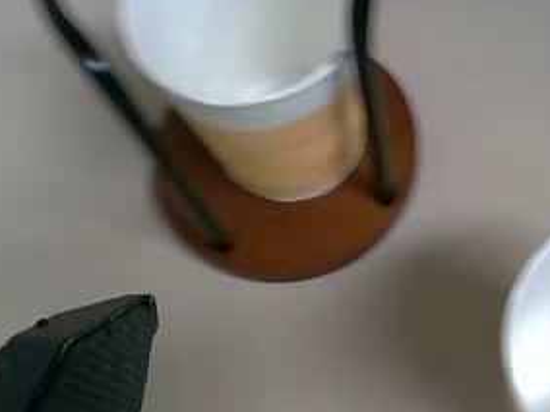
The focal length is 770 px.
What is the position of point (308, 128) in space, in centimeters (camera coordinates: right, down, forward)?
(1.1, -2.4, 23.8)

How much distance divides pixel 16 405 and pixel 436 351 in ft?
0.711

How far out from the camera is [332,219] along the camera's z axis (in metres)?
0.286

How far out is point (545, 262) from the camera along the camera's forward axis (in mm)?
210

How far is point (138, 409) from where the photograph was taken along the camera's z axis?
0.099 m

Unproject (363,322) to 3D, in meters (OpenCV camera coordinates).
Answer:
(0.032, 0.043, 0.276)

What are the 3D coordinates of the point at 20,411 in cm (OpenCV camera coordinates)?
(-2.3, 1.8, 6.9)

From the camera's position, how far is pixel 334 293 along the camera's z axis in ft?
0.925

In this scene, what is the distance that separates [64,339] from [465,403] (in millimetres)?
208

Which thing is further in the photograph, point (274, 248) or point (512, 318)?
point (274, 248)

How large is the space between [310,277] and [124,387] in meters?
0.193

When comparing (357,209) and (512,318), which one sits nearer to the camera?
(512,318)

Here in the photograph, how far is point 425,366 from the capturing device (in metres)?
0.266

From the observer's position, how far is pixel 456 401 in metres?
0.260

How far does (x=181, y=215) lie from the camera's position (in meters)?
0.300

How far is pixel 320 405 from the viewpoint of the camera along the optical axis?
0.874 feet

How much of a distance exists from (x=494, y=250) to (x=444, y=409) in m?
0.062

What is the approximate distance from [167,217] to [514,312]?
5.68 inches

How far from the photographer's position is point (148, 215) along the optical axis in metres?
0.305

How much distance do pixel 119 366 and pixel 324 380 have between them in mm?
187
